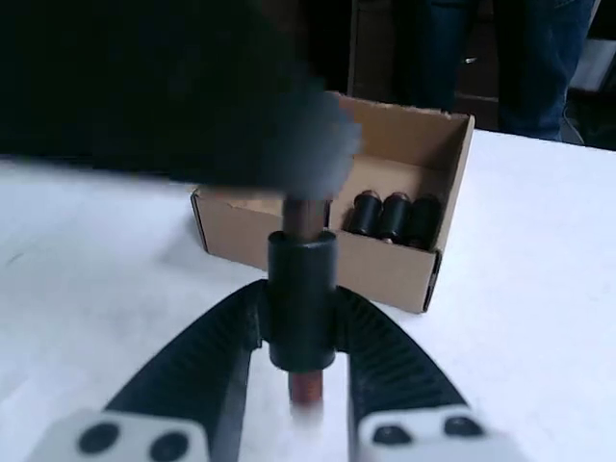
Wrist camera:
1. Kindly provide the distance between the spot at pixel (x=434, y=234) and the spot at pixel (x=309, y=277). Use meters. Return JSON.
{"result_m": 0.189}
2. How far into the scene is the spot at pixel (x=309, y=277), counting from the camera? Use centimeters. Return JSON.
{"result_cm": 11.7}
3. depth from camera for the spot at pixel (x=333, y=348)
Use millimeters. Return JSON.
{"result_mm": 130}
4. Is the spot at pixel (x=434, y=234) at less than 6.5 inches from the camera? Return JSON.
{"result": false}
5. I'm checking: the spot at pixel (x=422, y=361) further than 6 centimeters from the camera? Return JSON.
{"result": true}
